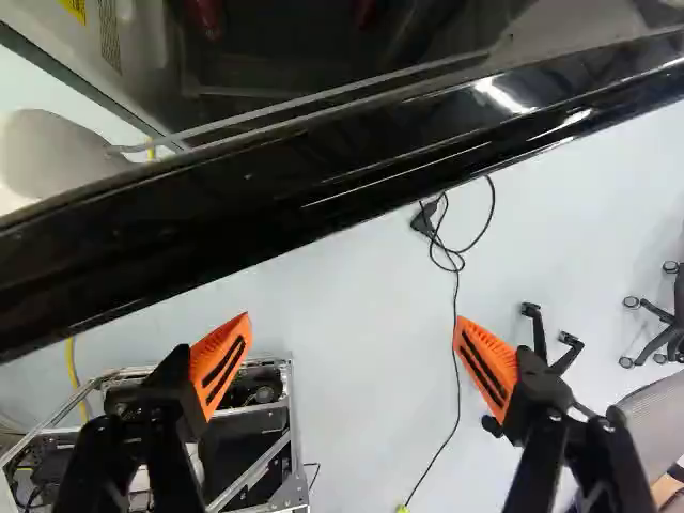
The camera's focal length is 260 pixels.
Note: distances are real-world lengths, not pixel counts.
[INFO] the spot at column 371, row 278 / the spot at column 503, row 448 distance: 125.2 cm
[INFO] the spot at column 401, row 475 camera depth: 117.7 cm
[INFO] the spot at column 325, row 491 distance from lens: 107.1 cm
[INFO] the spot at column 503, row 448 z-depth: 134.8 cm
[INFO] d(the spot at column 488, row 348, the spot at column 243, row 466): 62.0 cm
[INFO] the spot at column 255, row 369 depth: 81.5 cm
[INFO] the spot at column 401, row 475 to the spot at column 325, row 491 straight line: 36.0 cm
[INFO] the spot at column 488, row 348 camera range: 13.9 cm
